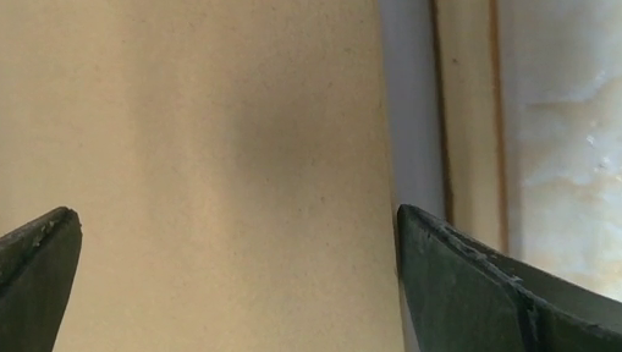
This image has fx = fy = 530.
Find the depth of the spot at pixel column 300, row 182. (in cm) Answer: 19.8
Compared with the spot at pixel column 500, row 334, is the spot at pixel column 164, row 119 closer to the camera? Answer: no
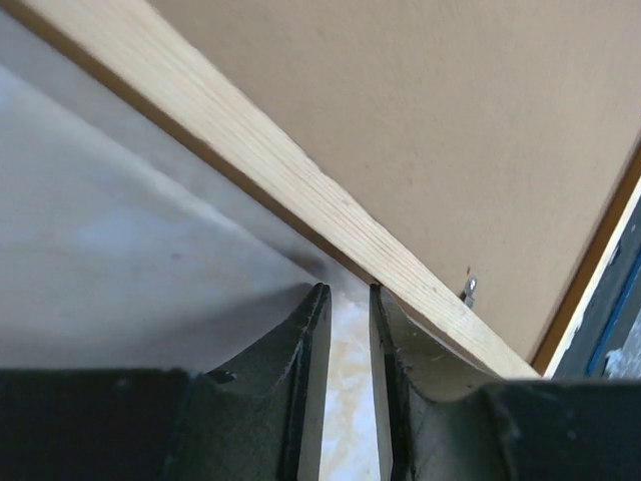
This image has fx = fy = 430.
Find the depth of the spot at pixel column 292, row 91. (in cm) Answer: 12.7
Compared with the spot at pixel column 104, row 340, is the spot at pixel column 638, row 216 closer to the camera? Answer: no
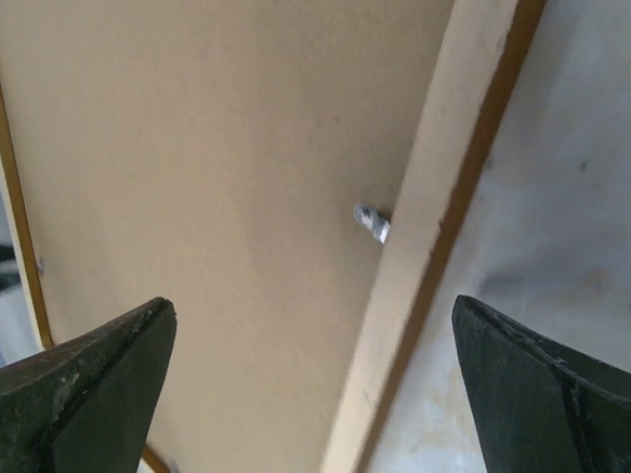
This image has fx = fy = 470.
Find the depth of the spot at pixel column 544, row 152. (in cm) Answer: 12.4
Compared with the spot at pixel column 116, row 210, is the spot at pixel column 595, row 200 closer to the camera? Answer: yes
